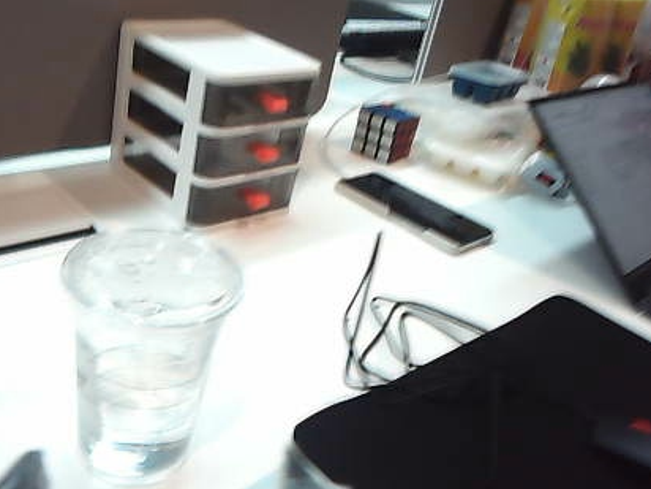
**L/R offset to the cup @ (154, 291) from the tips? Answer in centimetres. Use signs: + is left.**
+3.2

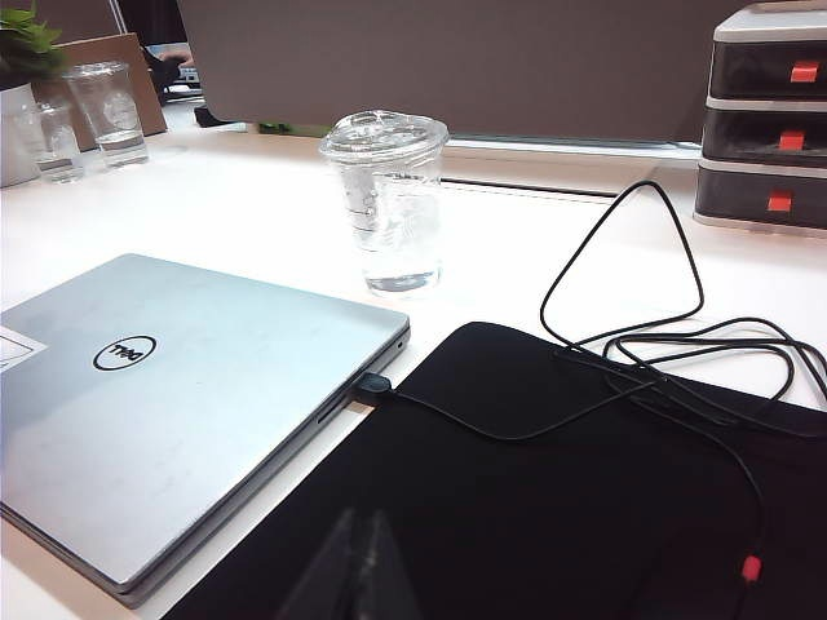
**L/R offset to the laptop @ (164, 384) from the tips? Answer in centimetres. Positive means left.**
+15.3

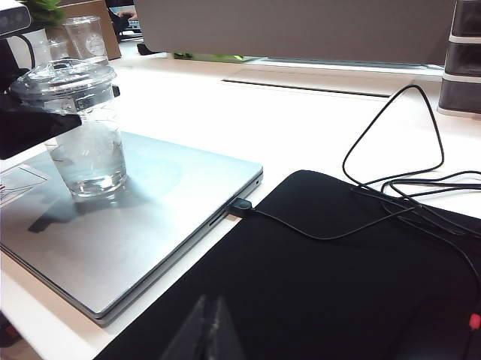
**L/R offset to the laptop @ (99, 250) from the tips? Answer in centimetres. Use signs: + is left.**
+12.2

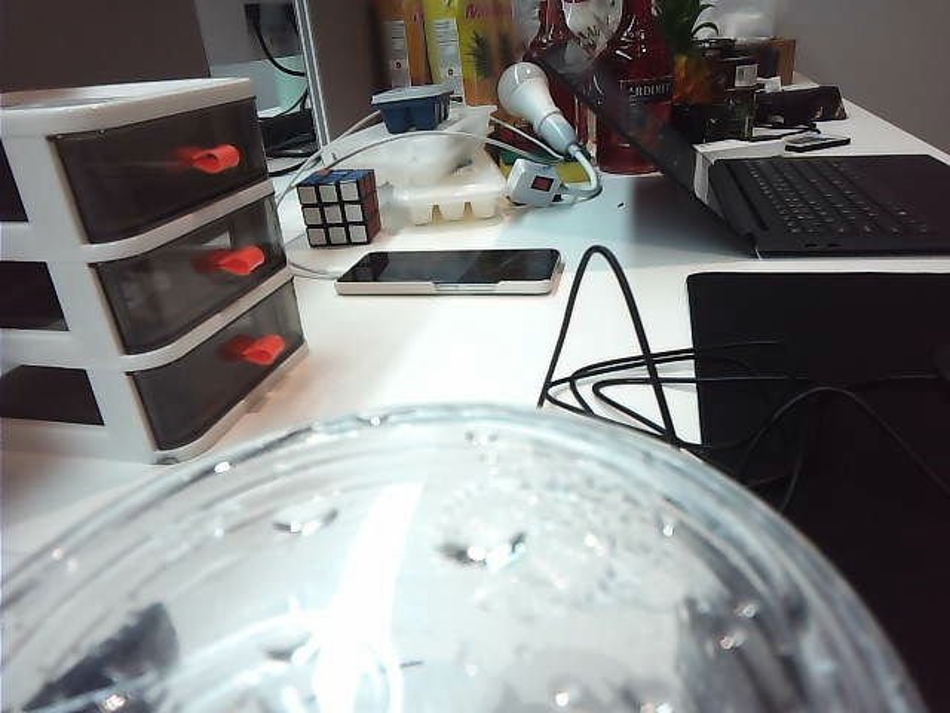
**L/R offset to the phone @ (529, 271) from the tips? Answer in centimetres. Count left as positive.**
-3.6

